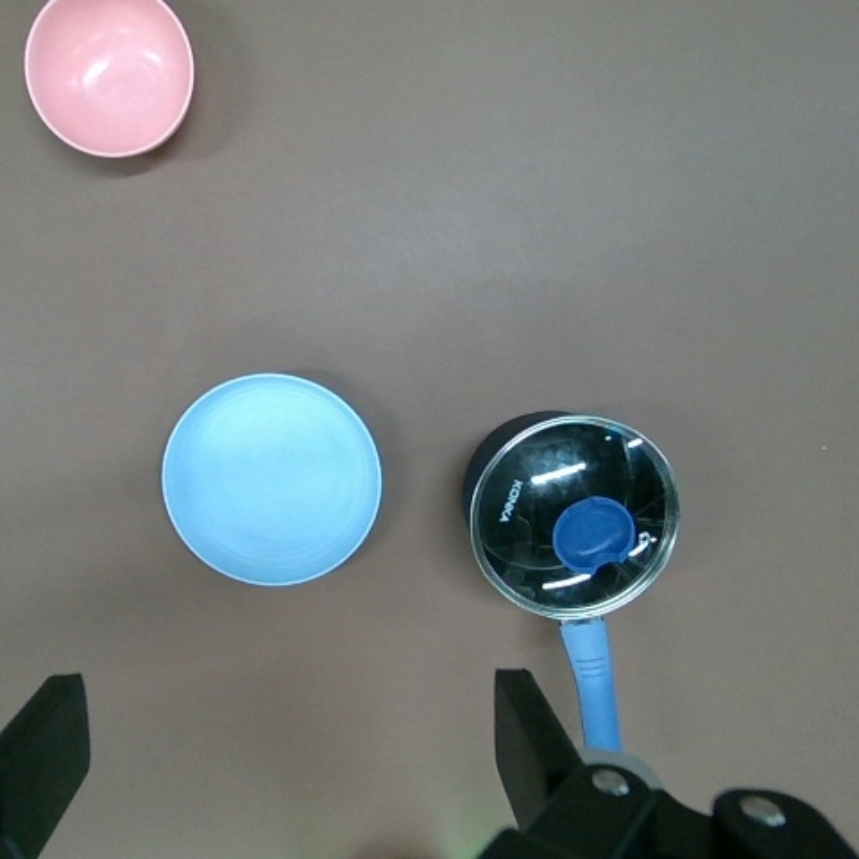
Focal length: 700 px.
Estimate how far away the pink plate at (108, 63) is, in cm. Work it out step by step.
Real span ~ 13.6 cm
Edge pixels: (27, 78), (192, 78)
Apparent span = 192 - 27 = 165 px
Depth = focal length * real span / apparent span = 700 * 13.6 / 165 = 57.7 cm
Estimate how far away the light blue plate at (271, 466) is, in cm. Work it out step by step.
Real span ~ 20.1 cm
Edge pixels: (163, 479), (380, 479)
Apparent span = 380 - 163 = 217 px
Depth = focal length * real span / apparent span = 700 * 20.1 / 217 = 64.8 cm
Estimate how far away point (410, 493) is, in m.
0.655
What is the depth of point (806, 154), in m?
0.598
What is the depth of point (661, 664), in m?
0.672
